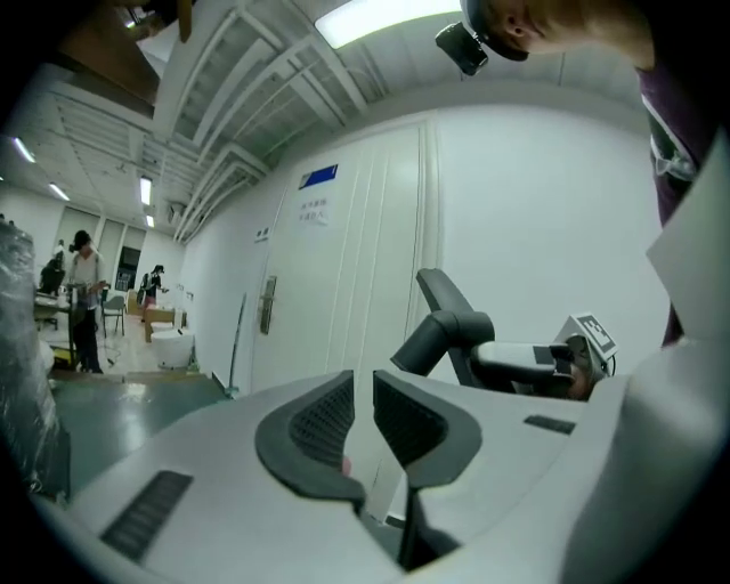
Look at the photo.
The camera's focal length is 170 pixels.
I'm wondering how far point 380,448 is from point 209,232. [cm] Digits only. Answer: 354.8
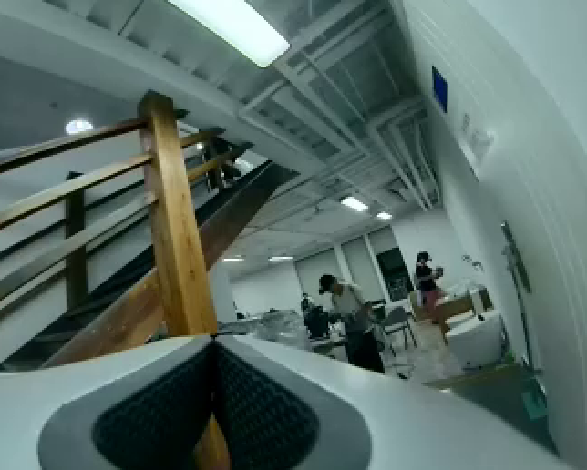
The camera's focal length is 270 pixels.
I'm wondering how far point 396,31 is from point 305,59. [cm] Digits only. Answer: 58.4
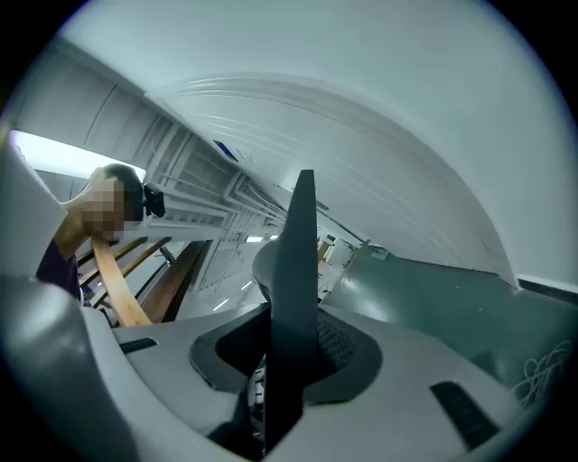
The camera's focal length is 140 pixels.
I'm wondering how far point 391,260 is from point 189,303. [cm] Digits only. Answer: 346.0
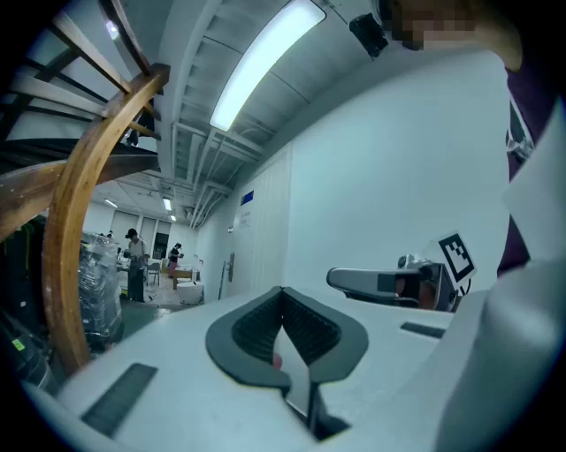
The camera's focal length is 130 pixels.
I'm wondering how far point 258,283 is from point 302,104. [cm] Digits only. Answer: 177.1
